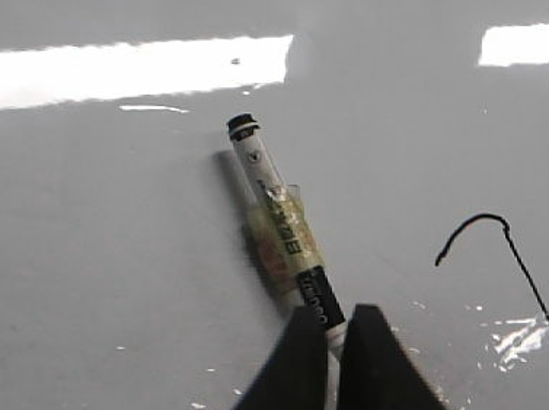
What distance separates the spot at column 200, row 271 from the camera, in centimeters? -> Around 33.7 cm.
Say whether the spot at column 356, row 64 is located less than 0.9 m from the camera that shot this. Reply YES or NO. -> YES
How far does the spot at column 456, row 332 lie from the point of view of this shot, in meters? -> It's roughly 0.383 m from the lens.
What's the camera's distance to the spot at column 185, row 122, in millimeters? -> That's 357 mm.
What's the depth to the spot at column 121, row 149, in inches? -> That's 13.4 in.
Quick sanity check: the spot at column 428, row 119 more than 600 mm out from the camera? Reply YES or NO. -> NO
